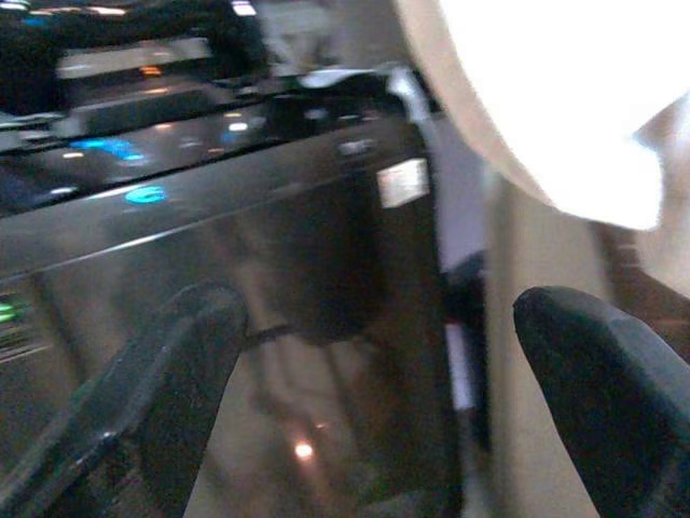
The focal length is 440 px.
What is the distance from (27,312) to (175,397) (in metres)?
0.401

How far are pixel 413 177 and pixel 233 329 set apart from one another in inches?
18.17

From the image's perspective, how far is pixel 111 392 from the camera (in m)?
0.062

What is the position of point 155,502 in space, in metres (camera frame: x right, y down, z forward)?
(-0.028, 0.035, 0.064)

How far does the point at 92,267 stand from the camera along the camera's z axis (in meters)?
0.389

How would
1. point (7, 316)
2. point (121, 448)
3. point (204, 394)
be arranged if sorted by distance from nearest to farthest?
point (121, 448)
point (204, 394)
point (7, 316)

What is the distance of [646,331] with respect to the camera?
0.072m

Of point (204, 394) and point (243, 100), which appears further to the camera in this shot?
point (243, 100)

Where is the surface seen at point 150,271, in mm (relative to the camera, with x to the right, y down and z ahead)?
(-186, 11, 411)

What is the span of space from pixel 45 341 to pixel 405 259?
1.271 feet

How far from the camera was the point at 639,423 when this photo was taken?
2.48 inches

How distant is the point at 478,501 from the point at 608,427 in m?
0.847

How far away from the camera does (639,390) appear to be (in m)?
0.063

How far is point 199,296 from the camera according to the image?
0.281 ft

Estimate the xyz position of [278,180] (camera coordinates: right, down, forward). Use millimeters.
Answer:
(-72, -80, 447)

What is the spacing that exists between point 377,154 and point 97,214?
0.288 metres

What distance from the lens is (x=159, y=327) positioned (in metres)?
0.075

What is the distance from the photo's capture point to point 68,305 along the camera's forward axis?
0.390 meters

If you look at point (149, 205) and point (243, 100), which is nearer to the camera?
point (149, 205)

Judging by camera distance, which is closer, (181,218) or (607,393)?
(607,393)

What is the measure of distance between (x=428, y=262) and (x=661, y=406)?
52.5cm

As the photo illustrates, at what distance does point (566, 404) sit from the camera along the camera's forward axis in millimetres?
81

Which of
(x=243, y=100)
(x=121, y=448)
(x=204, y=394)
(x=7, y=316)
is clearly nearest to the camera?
(x=121, y=448)
